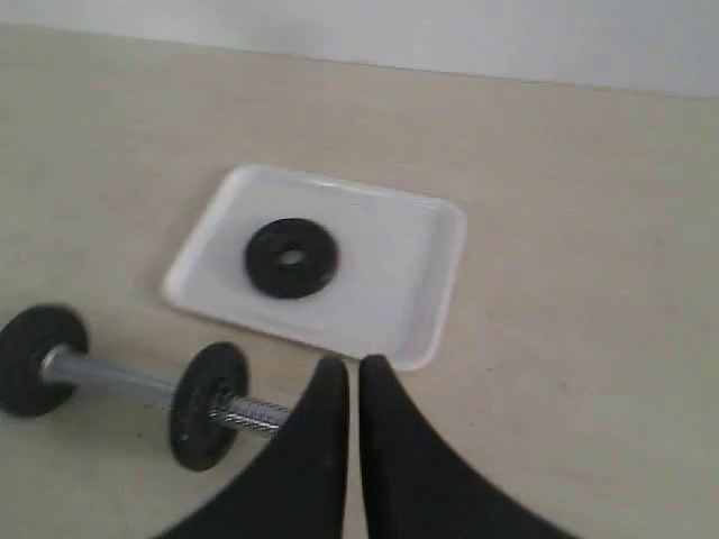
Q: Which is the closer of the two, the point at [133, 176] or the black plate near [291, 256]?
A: black plate near [291, 256]
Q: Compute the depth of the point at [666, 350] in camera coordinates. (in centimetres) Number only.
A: 45.5
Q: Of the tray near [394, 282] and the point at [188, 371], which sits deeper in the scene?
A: tray near [394, 282]
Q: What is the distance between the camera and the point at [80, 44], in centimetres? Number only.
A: 80.7
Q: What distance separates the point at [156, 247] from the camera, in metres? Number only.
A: 0.564
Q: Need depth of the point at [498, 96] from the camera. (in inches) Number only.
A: 26.1
